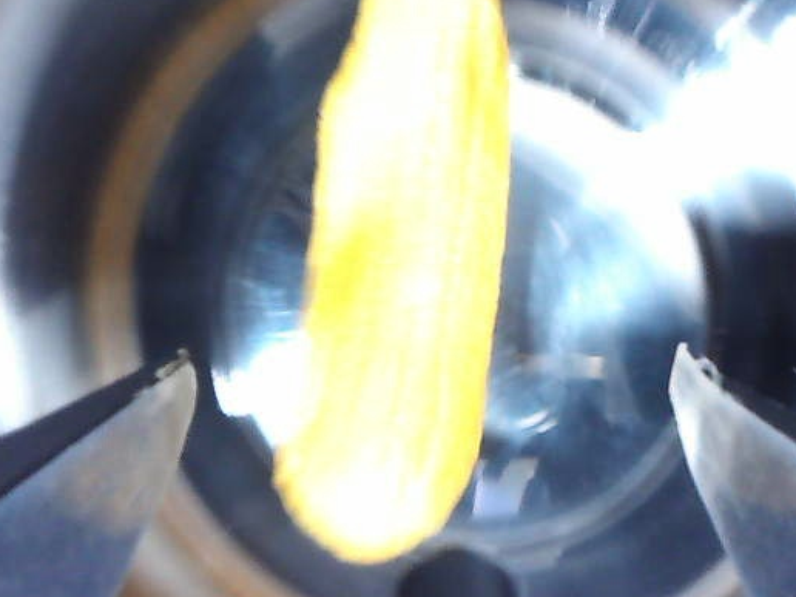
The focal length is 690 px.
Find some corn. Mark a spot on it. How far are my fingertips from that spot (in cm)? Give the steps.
Where the fingertips would meet: at (446, 370), depth ~ 13.4 cm
Corn: at (400, 232), depth ~ 16.3 cm
Ahead = object depth - fingertip depth = 16.3 - 13.4 = 2.9 cm
Right of the fingertips ~ -1.1 cm
Down from the fingertips ~ -2.7 cm
Distance = sqrt(ahead**2 + right**2 + down**2) = sqrt(2.9**2 + (-1.1)**2 + (-2.7)**2) = 4.1 cm
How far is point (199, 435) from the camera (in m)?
0.216
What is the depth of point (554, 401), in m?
0.224
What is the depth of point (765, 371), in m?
0.222
